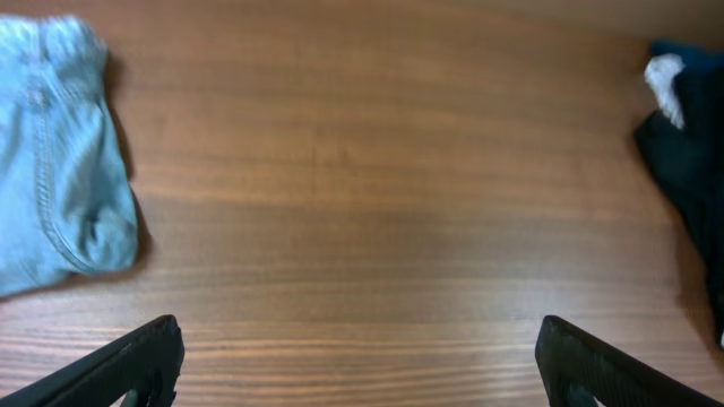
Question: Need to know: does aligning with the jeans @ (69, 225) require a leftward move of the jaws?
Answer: yes

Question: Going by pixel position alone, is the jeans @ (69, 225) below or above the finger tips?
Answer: above

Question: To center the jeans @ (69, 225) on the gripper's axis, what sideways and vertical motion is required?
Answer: left 8.8 in, then down 2.6 in

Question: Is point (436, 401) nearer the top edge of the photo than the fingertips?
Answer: no

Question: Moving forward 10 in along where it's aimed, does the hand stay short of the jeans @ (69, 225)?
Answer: no

